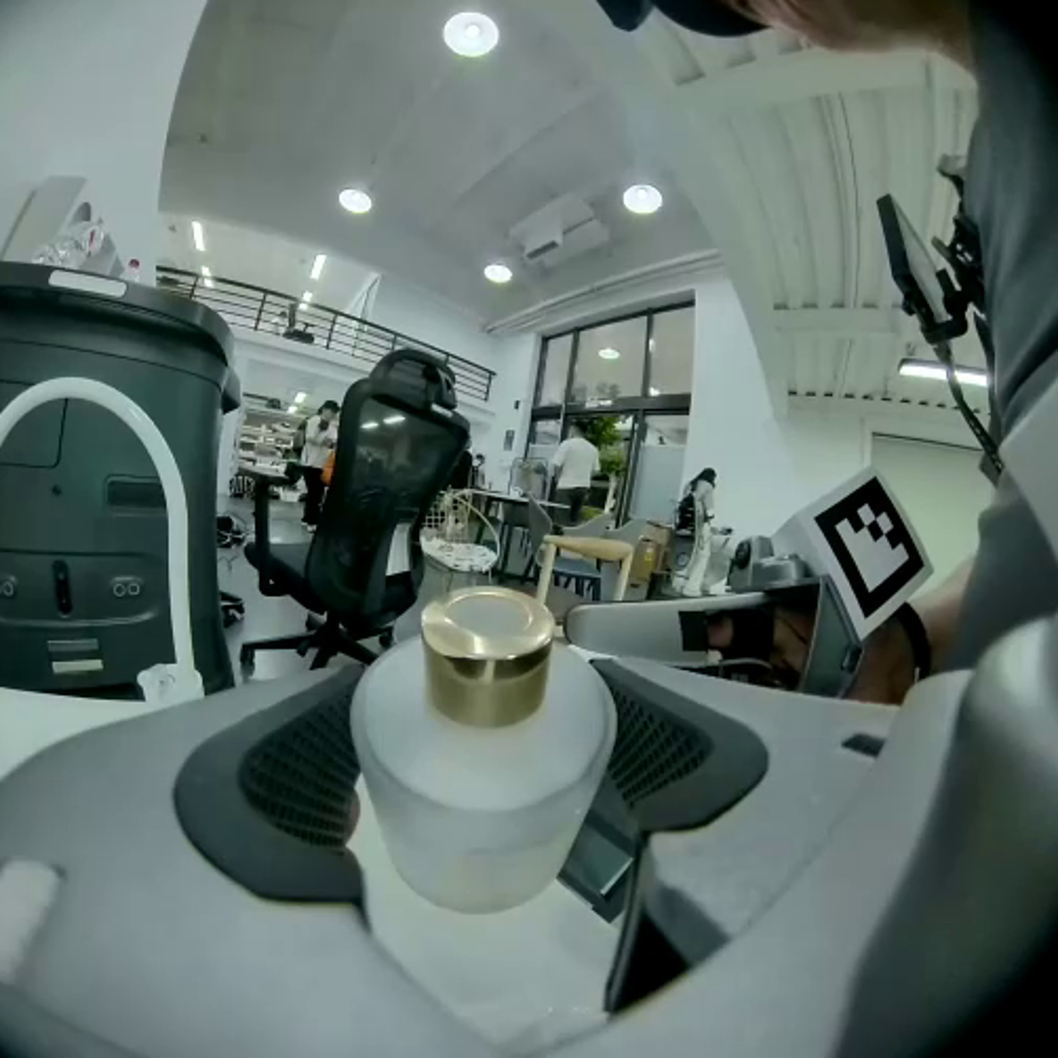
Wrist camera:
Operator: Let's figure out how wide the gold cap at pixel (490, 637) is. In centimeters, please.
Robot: 2.5 cm
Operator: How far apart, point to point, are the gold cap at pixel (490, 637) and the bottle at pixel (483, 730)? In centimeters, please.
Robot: 2.2 cm
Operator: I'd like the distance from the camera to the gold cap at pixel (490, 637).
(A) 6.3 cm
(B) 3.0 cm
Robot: (A) 6.3 cm
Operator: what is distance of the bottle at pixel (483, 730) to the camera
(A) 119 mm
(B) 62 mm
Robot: (B) 62 mm
